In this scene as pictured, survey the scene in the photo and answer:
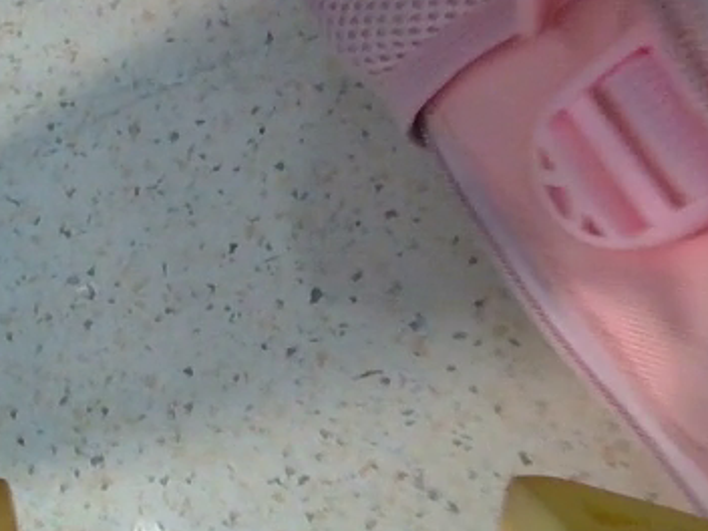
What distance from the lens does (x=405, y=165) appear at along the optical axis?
0.693ft

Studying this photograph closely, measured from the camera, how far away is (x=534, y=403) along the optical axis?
19.0 cm

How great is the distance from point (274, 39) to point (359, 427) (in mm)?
114

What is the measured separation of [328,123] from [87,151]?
77mm

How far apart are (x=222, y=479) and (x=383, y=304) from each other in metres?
0.060

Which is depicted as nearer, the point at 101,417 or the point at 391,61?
the point at 391,61

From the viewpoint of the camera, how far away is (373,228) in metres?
0.209

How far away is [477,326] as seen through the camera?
197 millimetres

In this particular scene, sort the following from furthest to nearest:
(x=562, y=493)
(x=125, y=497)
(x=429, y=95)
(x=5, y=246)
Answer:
(x=5, y=246) > (x=125, y=497) > (x=429, y=95) > (x=562, y=493)

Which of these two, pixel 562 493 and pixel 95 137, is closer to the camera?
pixel 562 493

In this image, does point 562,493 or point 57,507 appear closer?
point 562,493

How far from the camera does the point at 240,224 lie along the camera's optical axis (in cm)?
21.7

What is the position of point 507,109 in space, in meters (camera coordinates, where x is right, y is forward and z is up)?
(0.029, 0.157, 0.030)

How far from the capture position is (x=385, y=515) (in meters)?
0.190

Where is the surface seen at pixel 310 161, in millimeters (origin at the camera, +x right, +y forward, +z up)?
(-12, 217, 29)

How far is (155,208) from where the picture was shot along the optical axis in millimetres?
225

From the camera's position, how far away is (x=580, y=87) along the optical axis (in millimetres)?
147

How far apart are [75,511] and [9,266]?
77 millimetres

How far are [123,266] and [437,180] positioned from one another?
0.092 meters

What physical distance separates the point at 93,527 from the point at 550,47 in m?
0.161

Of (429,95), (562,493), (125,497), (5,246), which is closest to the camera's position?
(562,493)

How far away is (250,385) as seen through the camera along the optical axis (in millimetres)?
205

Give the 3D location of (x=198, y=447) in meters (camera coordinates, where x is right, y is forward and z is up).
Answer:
(-0.041, 0.204, -0.047)
